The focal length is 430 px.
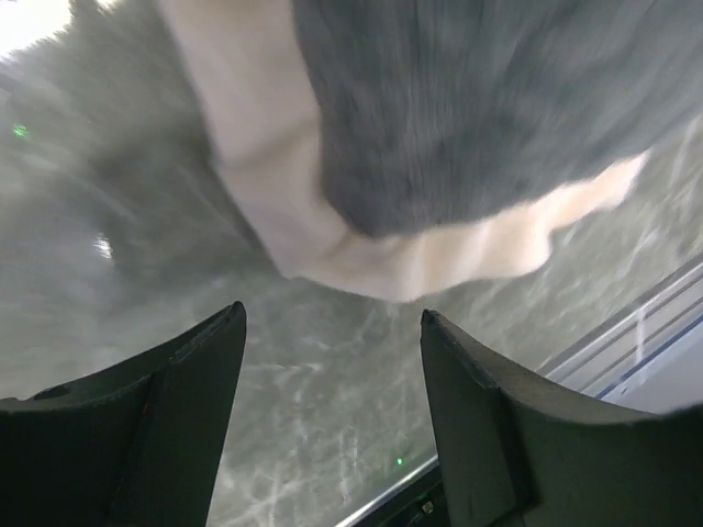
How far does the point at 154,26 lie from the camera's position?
129 mm

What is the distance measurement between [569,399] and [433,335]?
0.057m

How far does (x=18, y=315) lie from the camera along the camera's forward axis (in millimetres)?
148

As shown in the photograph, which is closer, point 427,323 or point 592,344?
point 427,323

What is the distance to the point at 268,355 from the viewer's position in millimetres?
199

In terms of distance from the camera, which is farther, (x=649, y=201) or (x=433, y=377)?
(x=649, y=201)

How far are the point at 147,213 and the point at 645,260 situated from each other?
30.7cm

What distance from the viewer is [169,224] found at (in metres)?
0.156

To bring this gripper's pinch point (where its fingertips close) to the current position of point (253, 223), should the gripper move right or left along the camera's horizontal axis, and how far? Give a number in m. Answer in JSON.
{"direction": "left", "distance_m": 0.032}

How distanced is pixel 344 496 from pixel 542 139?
0.239 m

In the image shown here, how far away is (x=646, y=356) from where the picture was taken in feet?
1.149

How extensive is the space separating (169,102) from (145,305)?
76 mm

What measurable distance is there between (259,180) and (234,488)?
167mm

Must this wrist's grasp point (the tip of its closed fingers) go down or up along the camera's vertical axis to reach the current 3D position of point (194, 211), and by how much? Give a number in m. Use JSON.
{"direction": "up", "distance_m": 0.038}

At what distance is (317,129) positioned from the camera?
16.2 centimetres

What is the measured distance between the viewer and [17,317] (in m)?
0.148

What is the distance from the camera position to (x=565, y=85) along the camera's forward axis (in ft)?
0.402

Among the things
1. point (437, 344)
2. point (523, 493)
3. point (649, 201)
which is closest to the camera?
point (523, 493)

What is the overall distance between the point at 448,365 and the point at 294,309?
99 millimetres

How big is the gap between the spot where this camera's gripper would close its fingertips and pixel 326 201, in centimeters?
5.0

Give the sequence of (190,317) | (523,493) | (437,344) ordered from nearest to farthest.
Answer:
1. (523,493)
2. (437,344)
3. (190,317)

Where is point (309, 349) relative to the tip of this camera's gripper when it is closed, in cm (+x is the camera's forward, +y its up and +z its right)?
(5.8, -2.2, -1.4)

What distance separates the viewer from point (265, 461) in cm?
22.8

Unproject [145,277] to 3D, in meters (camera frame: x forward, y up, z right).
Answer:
(0.160, -0.004, -0.077)

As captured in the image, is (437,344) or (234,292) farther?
(234,292)

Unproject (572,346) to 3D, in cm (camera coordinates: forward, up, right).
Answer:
(30.0, -5.6, 15.7)

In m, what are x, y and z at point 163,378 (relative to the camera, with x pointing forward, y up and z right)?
(0.086, -0.022, -0.037)
